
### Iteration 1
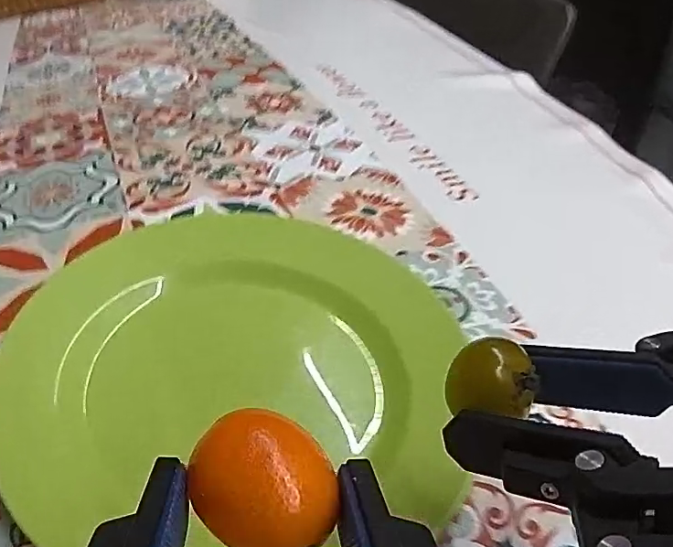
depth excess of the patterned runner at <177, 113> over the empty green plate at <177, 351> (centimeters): 20.4
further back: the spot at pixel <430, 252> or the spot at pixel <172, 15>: spot at pixel <172, 15>
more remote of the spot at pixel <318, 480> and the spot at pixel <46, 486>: spot at pixel <46, 486>

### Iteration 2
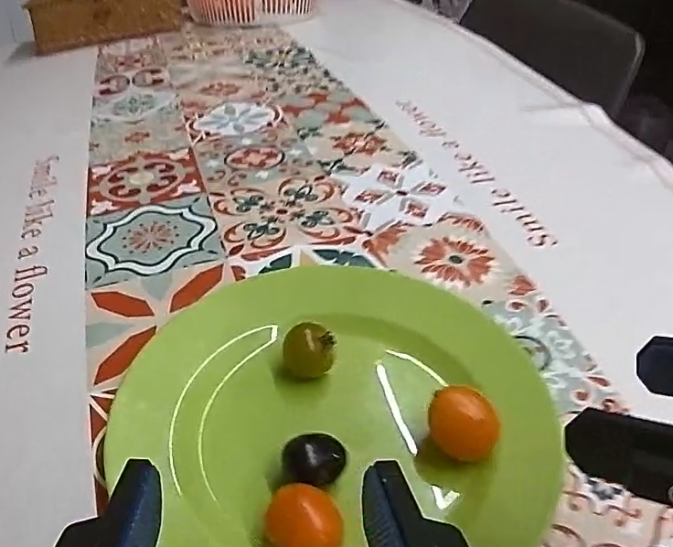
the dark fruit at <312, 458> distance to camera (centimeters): 22.9
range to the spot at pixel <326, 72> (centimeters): 67.1
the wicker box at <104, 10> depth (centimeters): 79.4
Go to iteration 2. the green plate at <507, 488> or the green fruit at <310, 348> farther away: green fruit
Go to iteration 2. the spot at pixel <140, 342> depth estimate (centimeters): 31.3

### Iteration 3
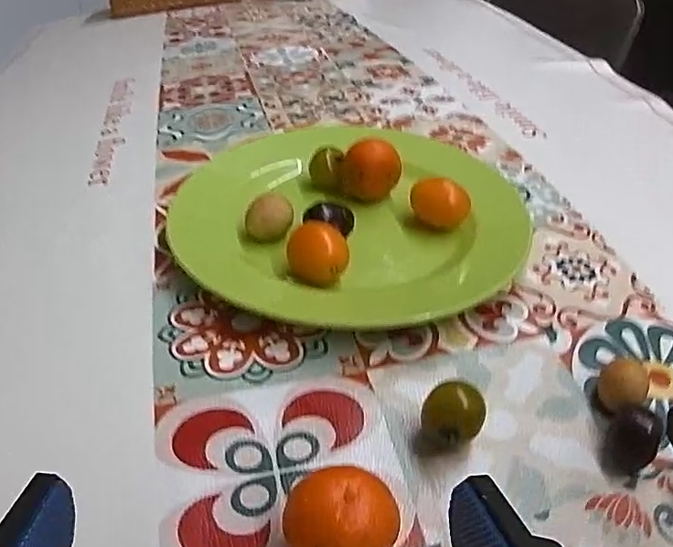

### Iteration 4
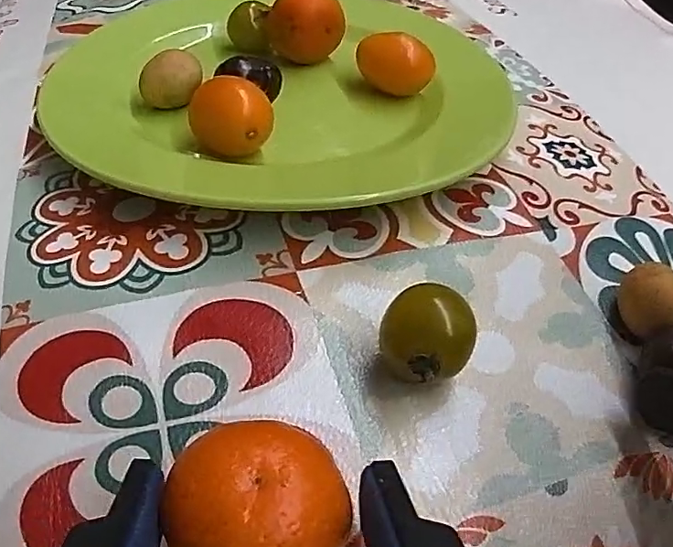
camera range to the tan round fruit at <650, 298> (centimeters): 16.5
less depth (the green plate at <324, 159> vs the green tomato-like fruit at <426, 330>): green tomato-like fruit

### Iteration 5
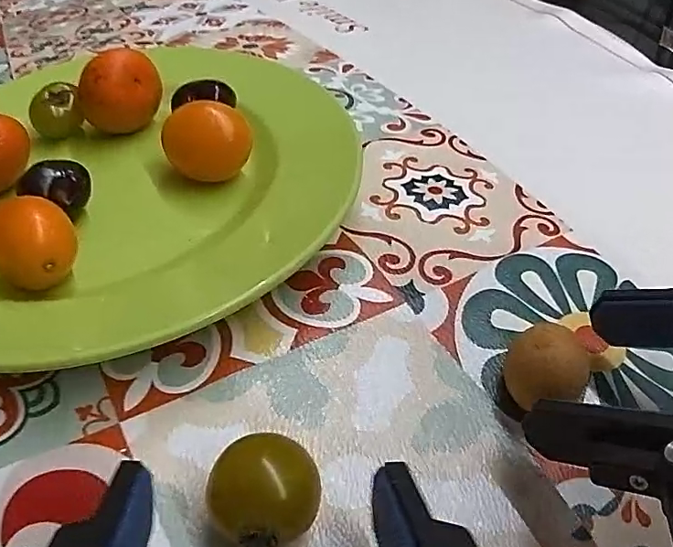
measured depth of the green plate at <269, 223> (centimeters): 18.8
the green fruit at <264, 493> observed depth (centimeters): 11.2

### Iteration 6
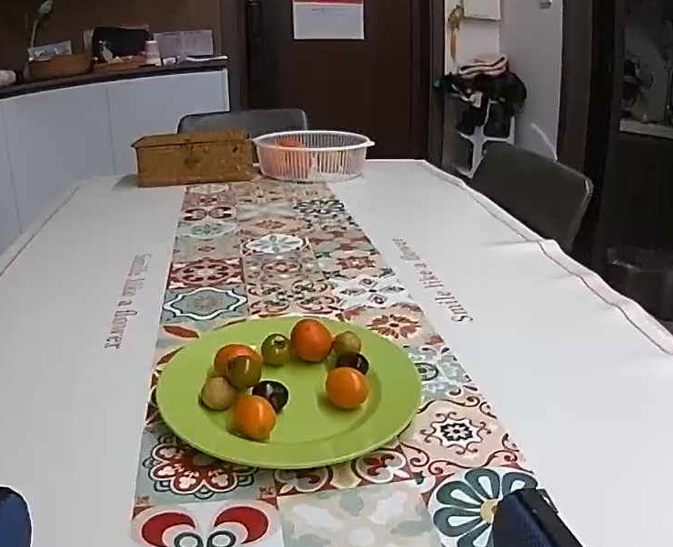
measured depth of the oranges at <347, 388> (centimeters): 44.0
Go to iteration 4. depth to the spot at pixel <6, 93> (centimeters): 26.1
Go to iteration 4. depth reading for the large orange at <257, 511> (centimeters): 9.7
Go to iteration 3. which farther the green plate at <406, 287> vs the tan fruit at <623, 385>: green plate
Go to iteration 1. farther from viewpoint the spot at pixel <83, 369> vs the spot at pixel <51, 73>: spot at pixel <51, 73>
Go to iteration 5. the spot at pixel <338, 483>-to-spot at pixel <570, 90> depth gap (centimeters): 20.0
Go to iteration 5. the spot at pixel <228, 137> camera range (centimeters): 20.9
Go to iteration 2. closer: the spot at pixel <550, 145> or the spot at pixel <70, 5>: spot at pixel <550, 145>
